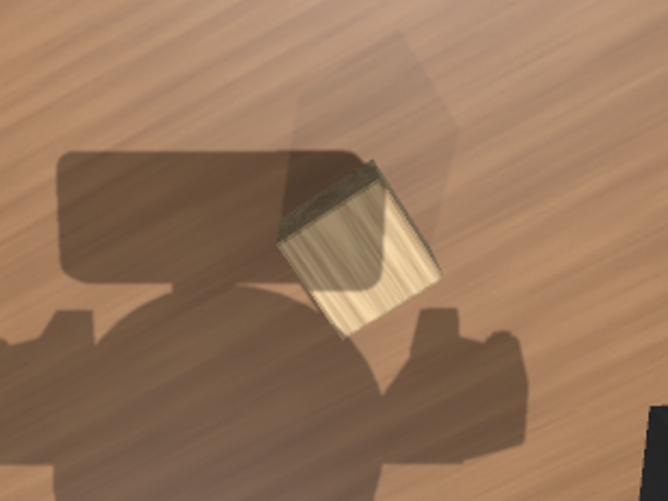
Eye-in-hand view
Distance from camera to the cube seen at <357, 249>: does it exceed 45cm? -> no
How far away does pixel <167, 309> sit from the point where this was shot in cm? -> roughly 24.1cm
distance camera pixel <340, 74>
(Unit: cm) -> roughly 22.7cm
Distance of pixel <107, 242> from the lens in cm? -> roughly 23.6cm
please estimate depth for pixel <513, 353>
(Unit: cm) -> roughly 24.6cm
Quick one: depth of pixel <487, 234> in cm? -> roughly 23.8cm
Estimate, in the real 3D scene, the distance from pixel <107, 242> to the cube seen at <357, 249>. (Unit: cm) -> roughly 6.7cm
What's the distance from my viewpoint to pixel <509, 210> in cm? -> roughly 23.6cm
